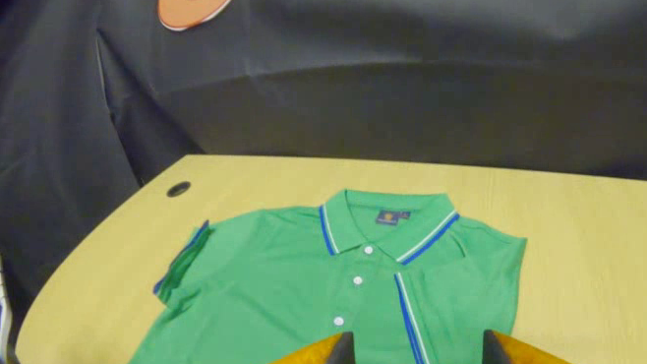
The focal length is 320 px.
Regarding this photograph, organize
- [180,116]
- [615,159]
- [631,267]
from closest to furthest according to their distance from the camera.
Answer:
1. [631,267]
2. [615,159]
3. [180,116]

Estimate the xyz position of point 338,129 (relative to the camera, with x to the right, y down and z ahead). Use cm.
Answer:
(2.4, -10.2, 53.6)

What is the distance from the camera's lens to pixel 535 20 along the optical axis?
297mm

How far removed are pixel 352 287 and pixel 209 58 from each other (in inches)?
21.47

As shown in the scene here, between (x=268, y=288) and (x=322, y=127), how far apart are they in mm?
331

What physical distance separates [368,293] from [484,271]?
0.12 m

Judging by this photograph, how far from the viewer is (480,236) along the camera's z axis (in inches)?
12.69

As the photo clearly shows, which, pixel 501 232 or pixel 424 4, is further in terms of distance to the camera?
pixel 424 4

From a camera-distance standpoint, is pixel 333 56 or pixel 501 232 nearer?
pixel 501 232

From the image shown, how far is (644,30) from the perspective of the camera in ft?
0.68

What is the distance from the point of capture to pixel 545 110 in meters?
0.36

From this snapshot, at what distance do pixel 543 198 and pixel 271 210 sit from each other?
0.39 meters

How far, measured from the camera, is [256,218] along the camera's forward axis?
1.448 feet

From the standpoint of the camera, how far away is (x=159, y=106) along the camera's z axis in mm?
696

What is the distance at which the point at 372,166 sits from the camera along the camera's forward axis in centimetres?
52.6

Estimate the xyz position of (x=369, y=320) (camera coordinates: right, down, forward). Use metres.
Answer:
(0.035, 0.140, 0.257)

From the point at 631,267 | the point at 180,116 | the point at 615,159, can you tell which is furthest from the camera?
the point at 180,116

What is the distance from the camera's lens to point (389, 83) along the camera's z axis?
44.8 cm

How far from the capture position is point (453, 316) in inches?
9.22

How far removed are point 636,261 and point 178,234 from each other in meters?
0.62

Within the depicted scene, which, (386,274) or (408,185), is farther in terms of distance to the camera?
(408,185)

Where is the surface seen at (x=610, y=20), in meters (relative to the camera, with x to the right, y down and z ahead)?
(0.351, -0.268, 0.233)

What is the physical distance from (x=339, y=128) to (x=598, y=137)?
0.43 metres
